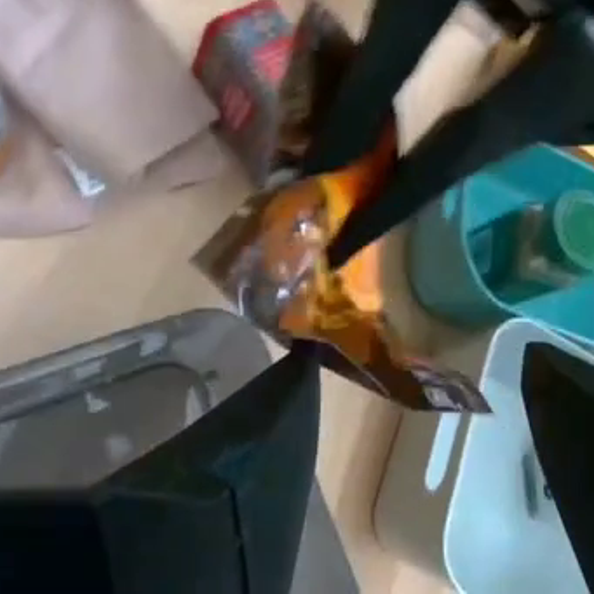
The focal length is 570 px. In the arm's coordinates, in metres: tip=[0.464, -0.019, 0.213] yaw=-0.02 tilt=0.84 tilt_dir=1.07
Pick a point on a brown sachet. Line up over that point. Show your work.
Brown sachet: pixel (305, 300)
Where the gripper would land: (360, 393)
Offset right in the image ≈ -0.014 m
Offset up in the image ≈ 0.020 m
Image right, in the arm's axes = (cos(yaw), sin(yaw)) = (cos(-0.02), sin(-0.02)) = (1.000, -0.020)
Image up, in the arm's axes = (-sin(yaw), cos(yaw)) = (0.020, 1.000)
Move = offset right × image right + offset up × image up = -0.014 × (1.000, -0.020) + 0.020 × (0.020, 1.000) = (-0.014, 0.020) m
New position = tip + move = (0.464, -0.019) + (-0.014, 0.020) = (0.450, 0.001) m
Distance to move = √((-0.014)² + 0.020²) = 0.024 m
Lined up before the move (within 0.02 m)? 0.024 ≥ 0.02, so no
